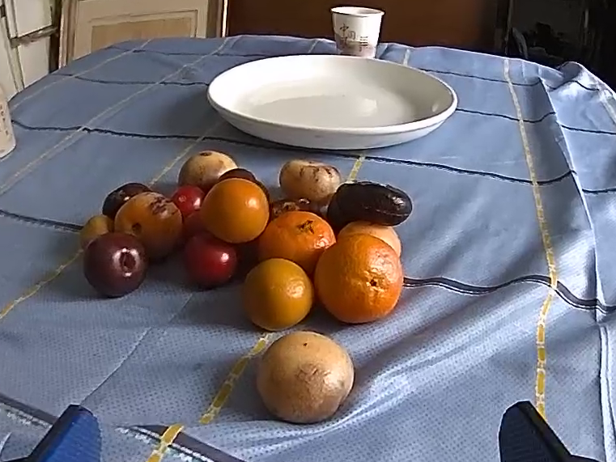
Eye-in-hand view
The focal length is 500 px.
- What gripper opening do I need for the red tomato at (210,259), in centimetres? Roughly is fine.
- Approximately 3 cm.
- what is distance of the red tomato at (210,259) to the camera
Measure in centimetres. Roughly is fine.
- Somewhere near 28 cm.
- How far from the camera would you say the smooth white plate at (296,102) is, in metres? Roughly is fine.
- 0.52 m from the camera.
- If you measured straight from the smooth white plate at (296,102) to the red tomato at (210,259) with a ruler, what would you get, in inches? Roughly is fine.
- 12 in
